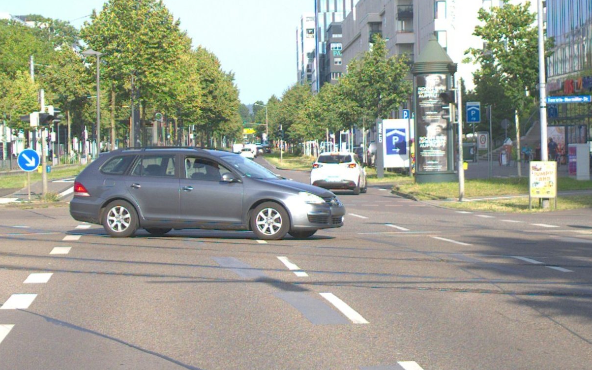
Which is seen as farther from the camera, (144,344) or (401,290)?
(401,290)

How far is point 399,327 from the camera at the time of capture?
1353cm

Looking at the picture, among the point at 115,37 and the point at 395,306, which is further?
the point at 115,37

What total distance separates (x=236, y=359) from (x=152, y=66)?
63.5 metres

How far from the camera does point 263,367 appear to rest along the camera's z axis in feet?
37.0

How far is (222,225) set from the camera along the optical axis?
2679 cm

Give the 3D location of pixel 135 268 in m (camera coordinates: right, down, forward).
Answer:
(-1.91, 1.00, 20.09)

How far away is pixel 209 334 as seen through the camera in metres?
13.1

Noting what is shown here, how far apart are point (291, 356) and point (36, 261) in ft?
34.7

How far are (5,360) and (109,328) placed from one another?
204 centimetres

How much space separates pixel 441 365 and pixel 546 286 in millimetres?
6192

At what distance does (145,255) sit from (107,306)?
7.51 metres

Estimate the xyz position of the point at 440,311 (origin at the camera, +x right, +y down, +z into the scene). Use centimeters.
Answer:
(126, 110, 1474)

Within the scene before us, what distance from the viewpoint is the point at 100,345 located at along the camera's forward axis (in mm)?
12504

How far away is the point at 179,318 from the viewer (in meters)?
14.3

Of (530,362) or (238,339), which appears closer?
(530,362)

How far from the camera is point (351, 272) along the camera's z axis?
19379 mm

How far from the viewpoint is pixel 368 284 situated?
57.8 ft

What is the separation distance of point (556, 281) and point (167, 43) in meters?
58.0

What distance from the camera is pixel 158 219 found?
27.2 m

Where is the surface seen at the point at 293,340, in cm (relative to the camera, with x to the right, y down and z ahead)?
(-2, 116, 1266)

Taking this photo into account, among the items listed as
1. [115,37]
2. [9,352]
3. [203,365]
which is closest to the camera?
[203,365]

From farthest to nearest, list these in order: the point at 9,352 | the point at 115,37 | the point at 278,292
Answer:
the point at 115,37 → the point at 278,292 → the point at 9,352
